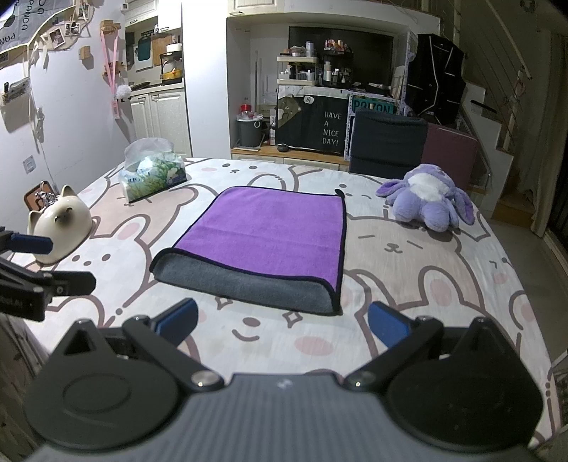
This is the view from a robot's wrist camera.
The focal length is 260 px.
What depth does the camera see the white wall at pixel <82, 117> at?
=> ~810 mm
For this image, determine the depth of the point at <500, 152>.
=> ~1638 mm
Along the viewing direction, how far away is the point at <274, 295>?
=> ~365 mm
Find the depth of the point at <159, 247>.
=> ~460 mm
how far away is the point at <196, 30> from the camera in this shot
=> ~1634 mm
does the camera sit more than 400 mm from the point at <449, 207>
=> yep
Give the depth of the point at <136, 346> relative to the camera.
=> ~71 mm
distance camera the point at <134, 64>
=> ~2325 mm
